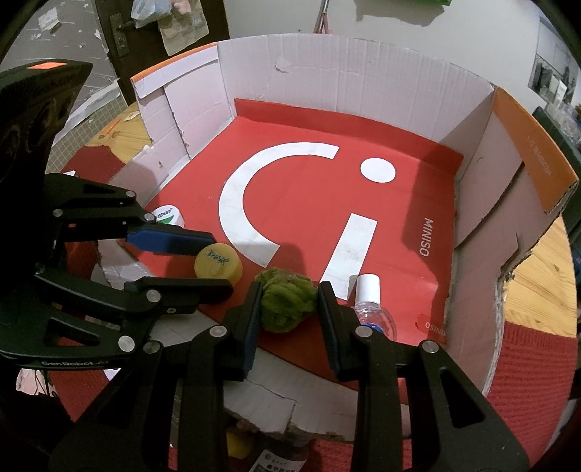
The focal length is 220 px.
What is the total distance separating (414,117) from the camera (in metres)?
0.157

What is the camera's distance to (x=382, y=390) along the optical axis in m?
0.047

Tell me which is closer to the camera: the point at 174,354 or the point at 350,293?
the point at 174,354

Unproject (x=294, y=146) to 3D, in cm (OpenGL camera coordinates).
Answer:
(0.6, 8.4, -21.1)

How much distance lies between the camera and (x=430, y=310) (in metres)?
0.112

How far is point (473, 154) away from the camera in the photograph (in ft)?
0.465

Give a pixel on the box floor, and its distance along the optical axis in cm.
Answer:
(309, 203), 17.1 cm

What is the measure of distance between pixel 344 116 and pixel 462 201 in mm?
134

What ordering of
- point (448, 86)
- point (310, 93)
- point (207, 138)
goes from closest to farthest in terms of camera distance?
point (448, 86)
point (310, 93)
point (207, 138)

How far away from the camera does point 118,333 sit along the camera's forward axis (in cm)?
6.3

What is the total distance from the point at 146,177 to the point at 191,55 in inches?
5.18

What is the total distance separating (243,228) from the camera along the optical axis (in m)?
0.161

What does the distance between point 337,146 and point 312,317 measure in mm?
162

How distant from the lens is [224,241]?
0.511 ft

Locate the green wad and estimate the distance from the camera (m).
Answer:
(287,303), 0.104 m

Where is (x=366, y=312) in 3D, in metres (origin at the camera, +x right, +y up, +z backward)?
(0.040, -0.041, -0.106)

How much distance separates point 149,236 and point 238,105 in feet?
0.643

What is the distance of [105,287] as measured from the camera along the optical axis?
2.77 inches

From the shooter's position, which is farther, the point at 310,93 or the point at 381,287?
the point at 310,93
